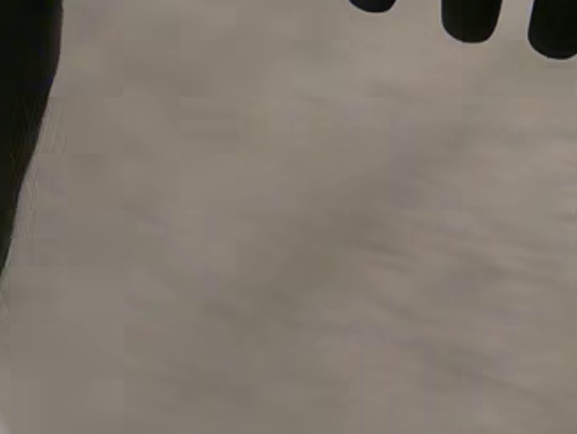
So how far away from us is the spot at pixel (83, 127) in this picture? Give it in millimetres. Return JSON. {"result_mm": 832}
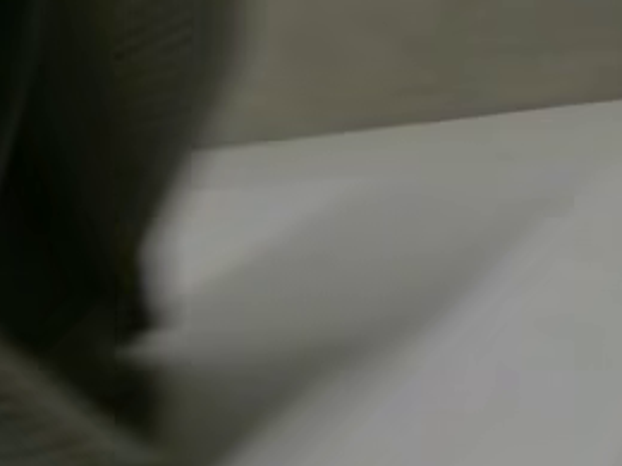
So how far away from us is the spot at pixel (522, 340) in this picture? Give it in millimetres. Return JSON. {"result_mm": 361}
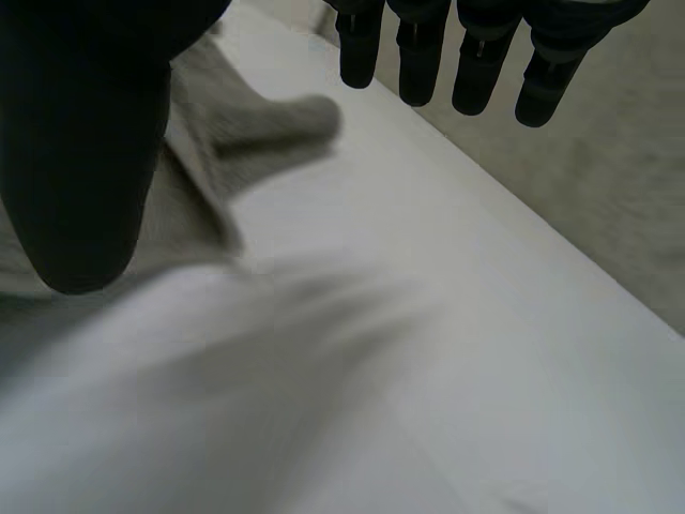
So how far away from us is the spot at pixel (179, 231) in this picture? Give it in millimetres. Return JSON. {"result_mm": 247}
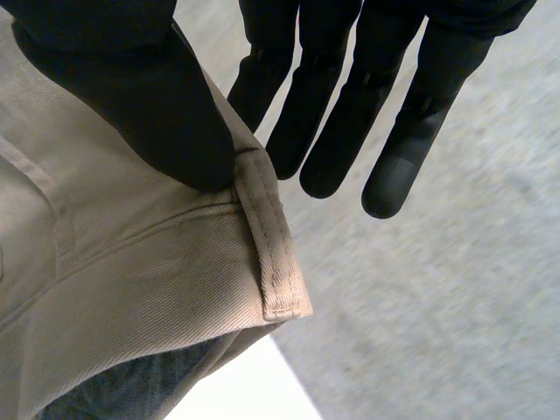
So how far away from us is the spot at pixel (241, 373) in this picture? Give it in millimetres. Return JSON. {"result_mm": 595}
